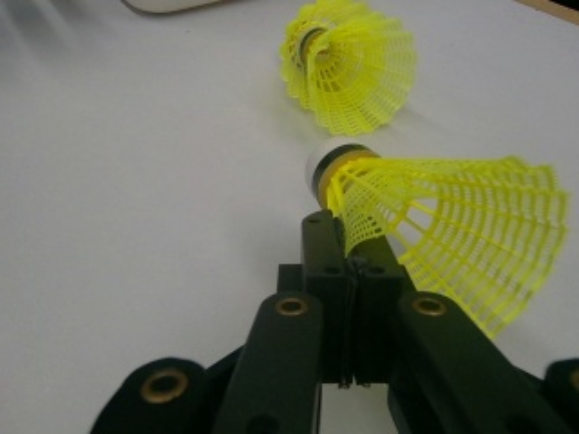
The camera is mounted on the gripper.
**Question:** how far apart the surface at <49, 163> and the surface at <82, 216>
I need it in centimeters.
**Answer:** 4.6 cm

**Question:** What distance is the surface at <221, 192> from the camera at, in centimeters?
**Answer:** 19.4 cm

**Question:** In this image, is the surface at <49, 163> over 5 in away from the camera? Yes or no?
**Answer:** yes

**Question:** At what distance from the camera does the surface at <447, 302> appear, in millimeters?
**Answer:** 72 mm

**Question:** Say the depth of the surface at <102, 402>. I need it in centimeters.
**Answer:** 13.0 cm

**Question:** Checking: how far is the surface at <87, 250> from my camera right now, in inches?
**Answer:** 6.7 in

